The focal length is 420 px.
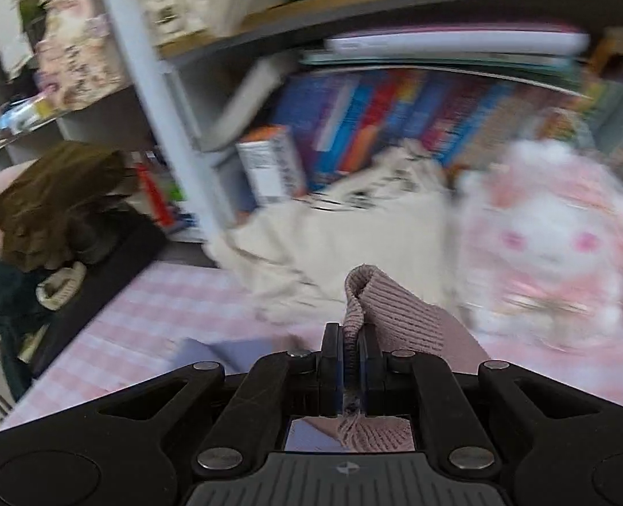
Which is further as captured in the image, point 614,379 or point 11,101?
point 11,101

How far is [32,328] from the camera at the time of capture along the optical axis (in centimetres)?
62.1

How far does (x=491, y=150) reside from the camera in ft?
1.370

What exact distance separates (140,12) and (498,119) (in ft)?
1.437

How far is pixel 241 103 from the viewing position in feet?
1.638

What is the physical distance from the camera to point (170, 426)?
66 mm

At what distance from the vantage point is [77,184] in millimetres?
642

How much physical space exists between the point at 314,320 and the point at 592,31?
44.9 centimetres

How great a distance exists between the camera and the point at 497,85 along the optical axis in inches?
14.80

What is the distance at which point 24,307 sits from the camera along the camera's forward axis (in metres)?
0.618

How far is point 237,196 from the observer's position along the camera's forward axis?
0.626 m

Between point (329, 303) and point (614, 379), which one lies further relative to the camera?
point (329, 303)

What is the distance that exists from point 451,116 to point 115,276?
1.875 ft

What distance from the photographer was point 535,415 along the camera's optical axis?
0.063 meters

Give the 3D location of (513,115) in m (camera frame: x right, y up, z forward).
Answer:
(0.206, 0.140, 0.389)

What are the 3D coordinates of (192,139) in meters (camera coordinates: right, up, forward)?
(-0.159, 0.148, 0.538)

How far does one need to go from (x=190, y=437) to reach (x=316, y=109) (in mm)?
480

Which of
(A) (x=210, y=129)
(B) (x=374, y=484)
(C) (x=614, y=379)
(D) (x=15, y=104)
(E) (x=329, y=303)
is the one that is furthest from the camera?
(D) (x=15, y=104)

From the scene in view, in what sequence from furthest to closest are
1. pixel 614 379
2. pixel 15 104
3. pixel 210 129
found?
pixel 15 104 → pixel 210 129 → pixel 614 379

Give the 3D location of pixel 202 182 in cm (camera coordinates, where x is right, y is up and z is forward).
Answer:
(-14.8, 9.3, 55.8)

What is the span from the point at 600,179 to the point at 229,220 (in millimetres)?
478

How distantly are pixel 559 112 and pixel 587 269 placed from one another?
176mm

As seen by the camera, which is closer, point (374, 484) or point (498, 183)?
point (374, 484)
